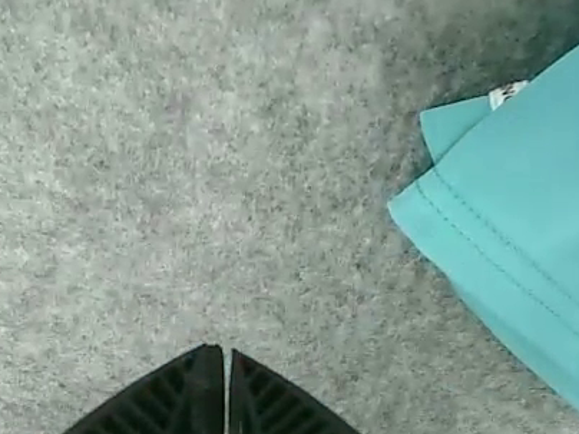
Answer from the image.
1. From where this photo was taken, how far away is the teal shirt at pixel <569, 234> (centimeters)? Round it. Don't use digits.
eighteen centimetres
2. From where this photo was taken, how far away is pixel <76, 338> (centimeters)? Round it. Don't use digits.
twenty-two centimetres
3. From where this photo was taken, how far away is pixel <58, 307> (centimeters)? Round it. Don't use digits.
twenty-two centimetres
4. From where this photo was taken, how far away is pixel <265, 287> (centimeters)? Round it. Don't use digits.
twenty-one centimetres
